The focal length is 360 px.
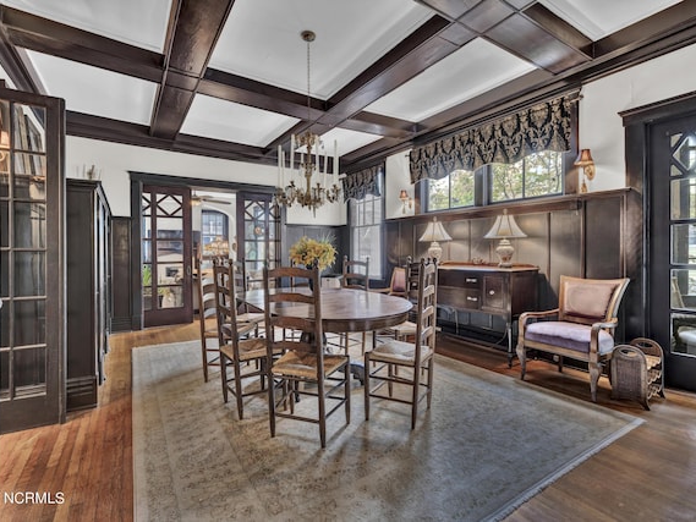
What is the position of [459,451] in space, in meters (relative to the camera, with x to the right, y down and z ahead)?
(0.64, 1.10, 2.05)

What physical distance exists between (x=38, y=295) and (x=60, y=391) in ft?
2.19

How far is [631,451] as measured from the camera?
205cm

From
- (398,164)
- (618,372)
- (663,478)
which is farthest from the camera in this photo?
(398,164)

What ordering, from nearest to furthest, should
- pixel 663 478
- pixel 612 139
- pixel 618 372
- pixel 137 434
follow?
pixel 663 478 < pixel 137 434 < pixel 618 372 < pixel 612 139

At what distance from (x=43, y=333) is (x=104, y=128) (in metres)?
3.66

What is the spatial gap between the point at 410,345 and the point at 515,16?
248 centimetres

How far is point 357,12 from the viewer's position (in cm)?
268

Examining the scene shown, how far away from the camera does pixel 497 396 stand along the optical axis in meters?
2.82

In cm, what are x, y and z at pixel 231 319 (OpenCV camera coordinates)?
(-79, 40, 242)

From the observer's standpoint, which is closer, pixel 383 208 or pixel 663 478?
pixel 663 478

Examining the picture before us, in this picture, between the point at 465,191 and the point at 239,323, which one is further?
the point at 465,191

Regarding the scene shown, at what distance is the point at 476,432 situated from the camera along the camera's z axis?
2272 mm

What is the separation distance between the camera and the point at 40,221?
2.35m

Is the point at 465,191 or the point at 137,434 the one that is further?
the point at 465,191

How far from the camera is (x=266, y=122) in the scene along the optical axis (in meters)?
5.05

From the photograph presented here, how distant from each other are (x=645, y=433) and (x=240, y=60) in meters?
4.30

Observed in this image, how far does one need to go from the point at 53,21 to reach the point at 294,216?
4.35 meters

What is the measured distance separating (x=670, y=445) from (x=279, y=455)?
7.54 feet

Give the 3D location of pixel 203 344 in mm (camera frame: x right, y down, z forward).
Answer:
(-1286, 742, 3160)

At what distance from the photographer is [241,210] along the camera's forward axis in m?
6.30

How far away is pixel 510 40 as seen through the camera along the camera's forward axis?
282 cm

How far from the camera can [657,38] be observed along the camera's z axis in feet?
9.17
